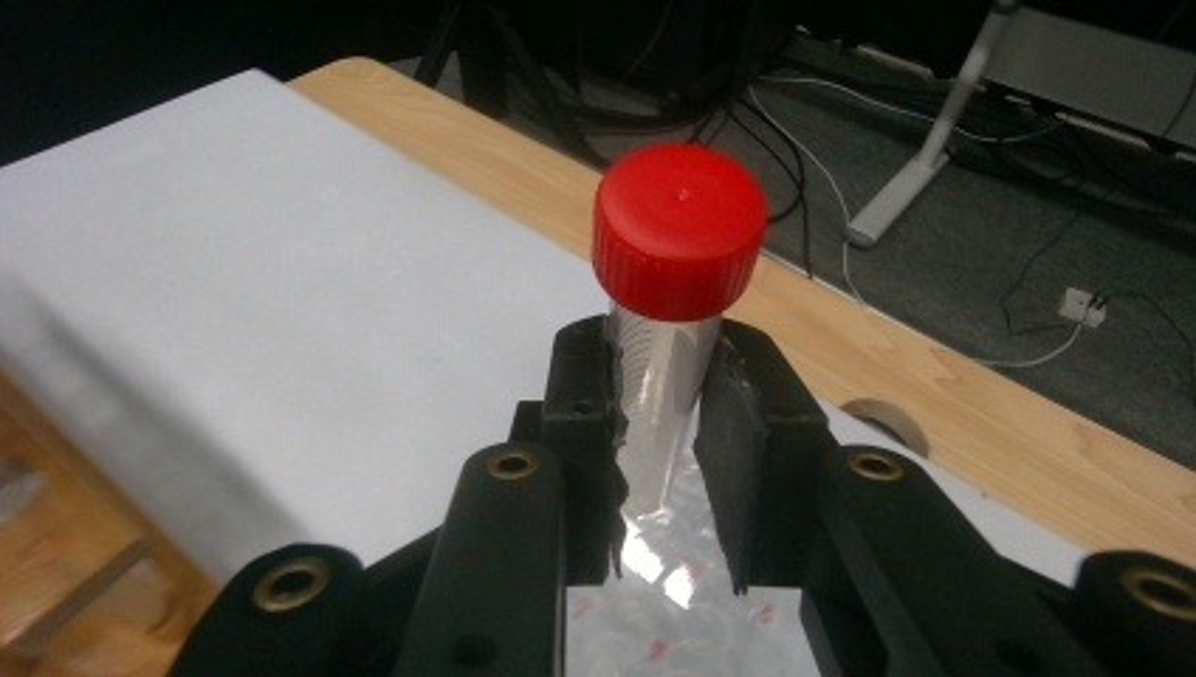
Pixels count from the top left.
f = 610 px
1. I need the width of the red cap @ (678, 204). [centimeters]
That'd be about 1.7cm.
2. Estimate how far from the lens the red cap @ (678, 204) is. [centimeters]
The camera is 6.2cm from the red cap @ (678, 204).
